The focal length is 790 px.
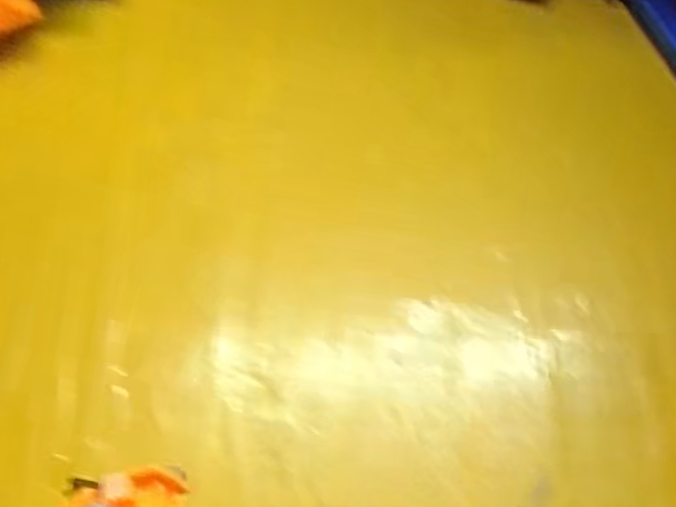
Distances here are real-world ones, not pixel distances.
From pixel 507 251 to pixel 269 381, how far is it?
155 mm

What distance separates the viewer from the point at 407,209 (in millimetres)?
465

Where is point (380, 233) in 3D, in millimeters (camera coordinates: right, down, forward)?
(24, -10, 454)

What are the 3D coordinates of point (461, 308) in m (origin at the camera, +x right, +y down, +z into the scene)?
(0.068, 0.031, 0.427)

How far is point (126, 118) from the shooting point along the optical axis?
1.602 ft

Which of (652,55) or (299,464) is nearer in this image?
(299,464)

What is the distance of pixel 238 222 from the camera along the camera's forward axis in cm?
45.5

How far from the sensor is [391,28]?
527 millimetres

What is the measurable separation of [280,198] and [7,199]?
5.90 inches

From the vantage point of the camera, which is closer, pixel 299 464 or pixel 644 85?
pixel 299 464

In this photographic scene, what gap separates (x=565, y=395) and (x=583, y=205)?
125 mm

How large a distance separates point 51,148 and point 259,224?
0.128 meters

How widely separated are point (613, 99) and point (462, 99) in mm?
95

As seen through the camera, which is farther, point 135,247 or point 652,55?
point 652,55

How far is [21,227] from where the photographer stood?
1.466 feet

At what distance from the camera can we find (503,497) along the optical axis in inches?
14.74

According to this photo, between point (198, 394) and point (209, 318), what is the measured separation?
0.142 ft

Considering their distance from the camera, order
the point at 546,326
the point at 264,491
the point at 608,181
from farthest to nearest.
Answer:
the point at 608,181, the point at 546,326, the point at 264,491

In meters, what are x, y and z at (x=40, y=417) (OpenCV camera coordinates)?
(-0.148, 0.082, 0.393)

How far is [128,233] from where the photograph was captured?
0.452 meters

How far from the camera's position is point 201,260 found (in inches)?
17.44

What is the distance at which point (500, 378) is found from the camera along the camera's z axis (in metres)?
0.401

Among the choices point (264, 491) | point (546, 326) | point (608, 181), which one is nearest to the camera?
point (264, 491)
